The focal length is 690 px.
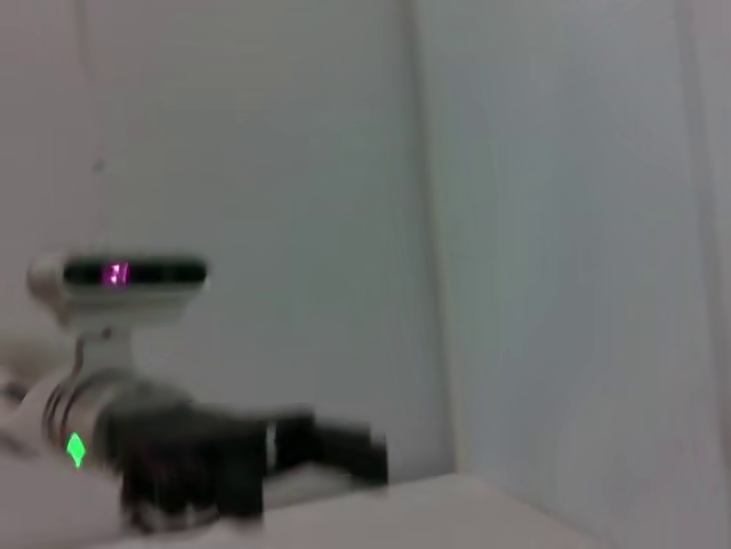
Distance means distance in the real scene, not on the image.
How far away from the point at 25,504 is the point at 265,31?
0.566m

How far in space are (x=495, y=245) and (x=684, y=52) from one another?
0.267 metres

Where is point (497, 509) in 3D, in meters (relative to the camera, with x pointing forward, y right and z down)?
(0.690, 0.123, 0.231)

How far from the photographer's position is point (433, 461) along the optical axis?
2.690 feet

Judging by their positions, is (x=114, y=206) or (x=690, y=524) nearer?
(x=690, y=524)

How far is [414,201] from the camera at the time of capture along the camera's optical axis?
83.6 centimetres

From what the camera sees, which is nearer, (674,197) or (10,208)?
(674,197)

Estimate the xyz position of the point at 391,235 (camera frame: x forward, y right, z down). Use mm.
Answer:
(841, 22, -50)

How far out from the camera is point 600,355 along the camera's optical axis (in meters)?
0.582

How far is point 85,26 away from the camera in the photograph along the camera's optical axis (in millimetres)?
712

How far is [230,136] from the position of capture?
0.769 m

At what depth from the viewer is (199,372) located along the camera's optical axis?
0.767m

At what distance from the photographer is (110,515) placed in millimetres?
742

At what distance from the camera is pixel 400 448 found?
834mm

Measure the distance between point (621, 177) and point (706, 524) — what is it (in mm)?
264

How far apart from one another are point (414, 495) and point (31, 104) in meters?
0.560

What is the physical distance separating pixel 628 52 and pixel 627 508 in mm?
362

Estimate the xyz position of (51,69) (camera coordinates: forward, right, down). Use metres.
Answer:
(0.700, -0.322, -0.207)

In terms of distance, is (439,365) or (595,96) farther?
(439,365)

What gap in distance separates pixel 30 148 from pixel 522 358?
0.530 meters

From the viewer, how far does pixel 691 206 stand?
0.492 m
